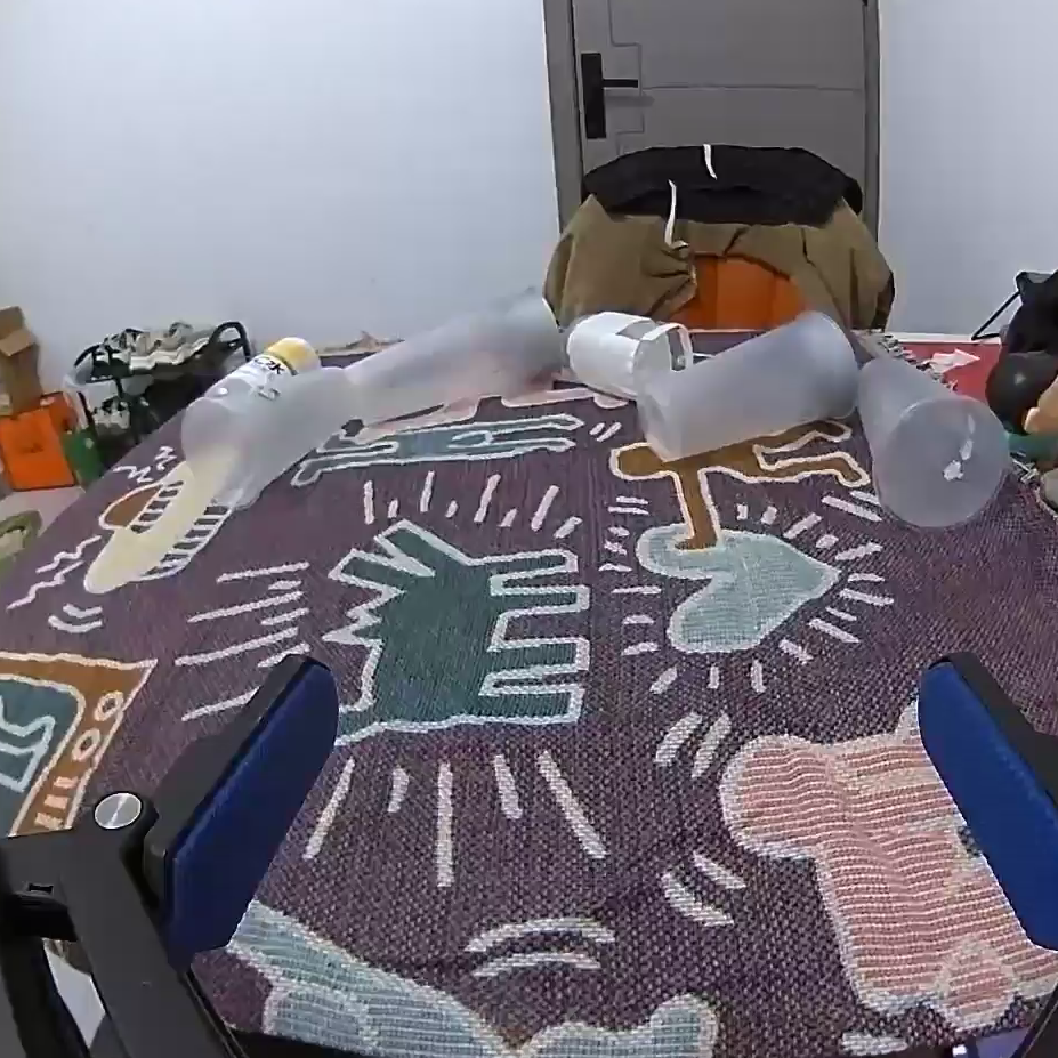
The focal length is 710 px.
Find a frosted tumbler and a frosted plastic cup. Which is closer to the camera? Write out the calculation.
Frosted tumbler: at (491, 353), depth ≈ 60.8 cm
Frosted plastic cup: at (783, 379), depth ≈ 49.4 cm
Depths: 49.4 < 60.8
Closer to the camera: frosted plastic cup
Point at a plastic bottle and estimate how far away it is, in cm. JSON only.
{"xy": [275, 404], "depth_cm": 48.4}
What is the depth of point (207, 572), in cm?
40.1
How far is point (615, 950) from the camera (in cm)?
20.1
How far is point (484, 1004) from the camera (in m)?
0.181
